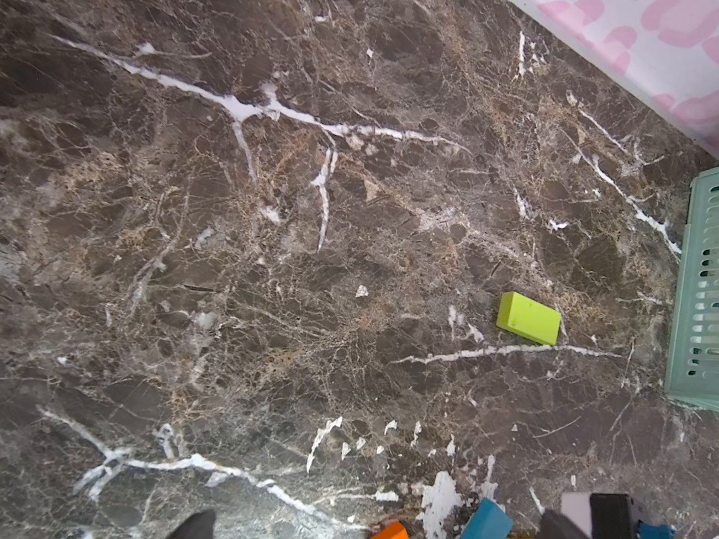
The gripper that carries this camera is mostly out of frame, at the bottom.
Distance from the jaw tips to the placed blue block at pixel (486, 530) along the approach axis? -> 14.6 cm.
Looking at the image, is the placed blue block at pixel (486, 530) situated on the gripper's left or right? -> Right.
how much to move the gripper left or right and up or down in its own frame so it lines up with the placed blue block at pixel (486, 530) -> Right 9.4 cm / down 20.2 cm.
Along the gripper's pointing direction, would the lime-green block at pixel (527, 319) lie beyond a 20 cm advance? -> Yes.
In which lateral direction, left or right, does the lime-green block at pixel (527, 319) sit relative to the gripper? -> Right.
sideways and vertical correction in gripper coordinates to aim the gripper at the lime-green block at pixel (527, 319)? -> Right 13.5 cm / down 5.7 cm.
